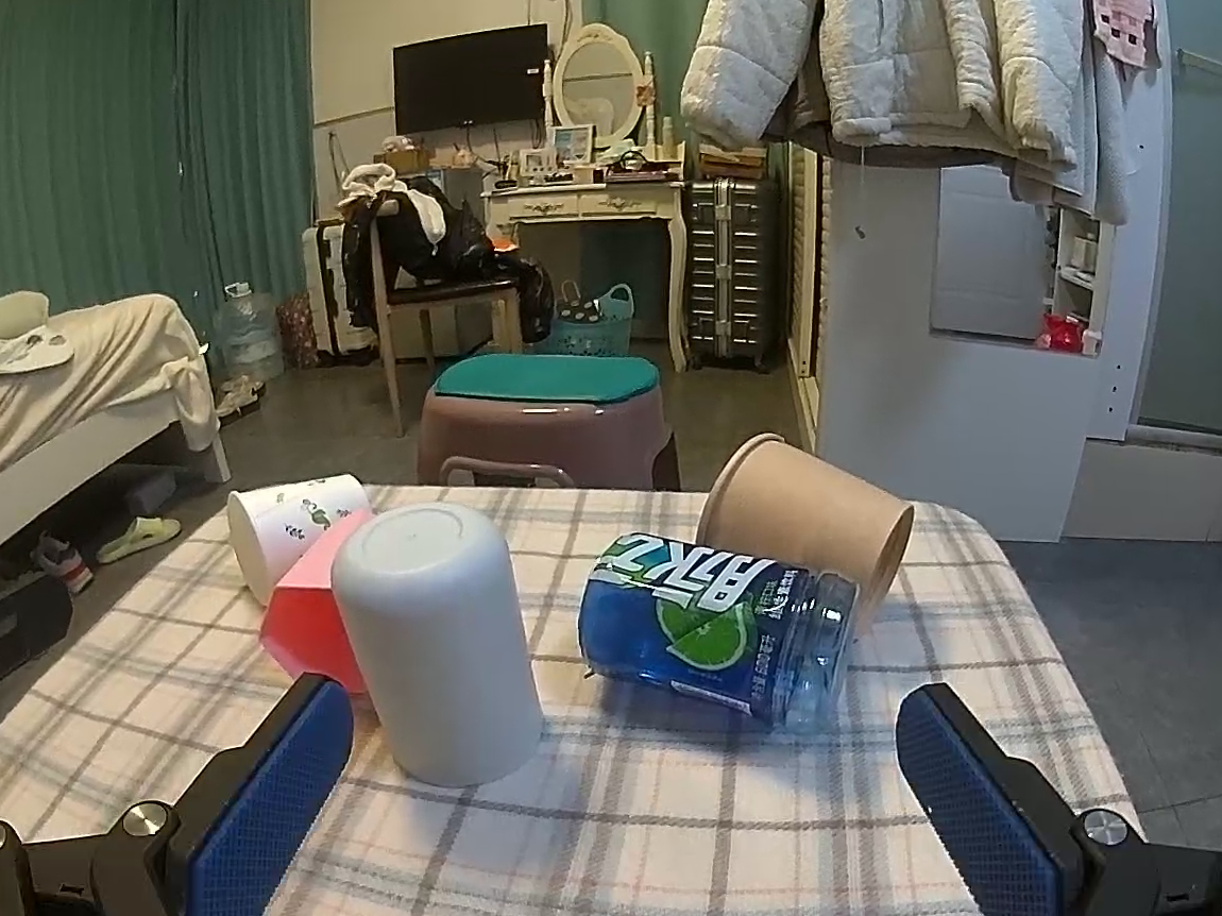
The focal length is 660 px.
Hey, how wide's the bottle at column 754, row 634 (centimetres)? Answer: 6 cm.
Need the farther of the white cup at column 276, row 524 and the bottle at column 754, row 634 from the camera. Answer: The white cup.
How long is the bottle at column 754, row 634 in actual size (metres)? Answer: 0.11 m.
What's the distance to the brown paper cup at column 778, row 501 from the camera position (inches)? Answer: 12 in.
